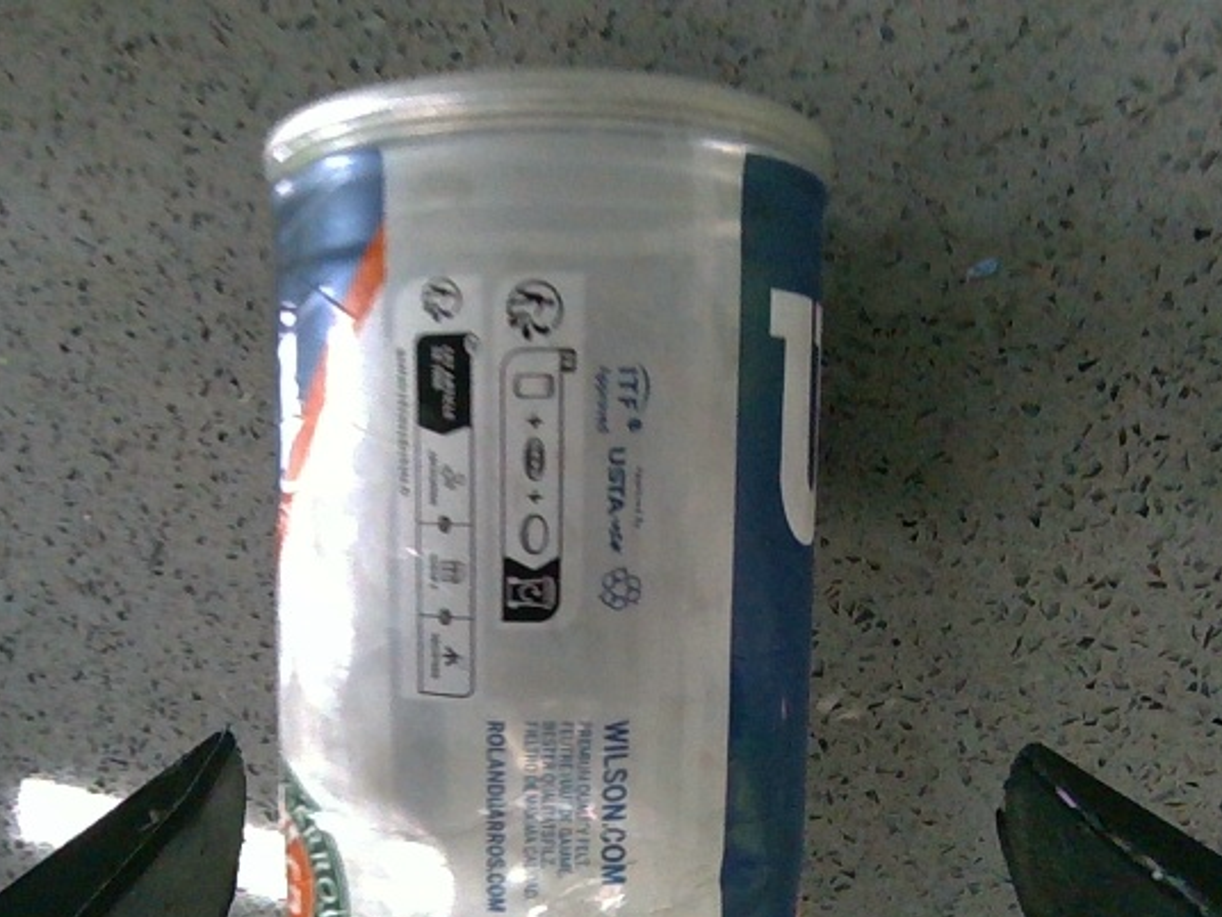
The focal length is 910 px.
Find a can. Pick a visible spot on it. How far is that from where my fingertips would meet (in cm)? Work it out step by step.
Where the fingertips would meet: pixel (601, 762), depth ≈ 10.0 cm
Can: pixel (552, 318), depth ≈ 9.3 cm
Ahead = object depth − fingertip depth = 9.3 − 10.0 = -0.7 cm
Right of the fingertips ≈ -0.6 cm
Down from the fingertips ≈ -4.7 cm
Distance = √(ahead² + right² + down²) = √((-0.7)² + (-0.6)² + (-4.7)²) = 4.8 cm
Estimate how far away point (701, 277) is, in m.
0.095
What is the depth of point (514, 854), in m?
0.101
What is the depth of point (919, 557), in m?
0.154
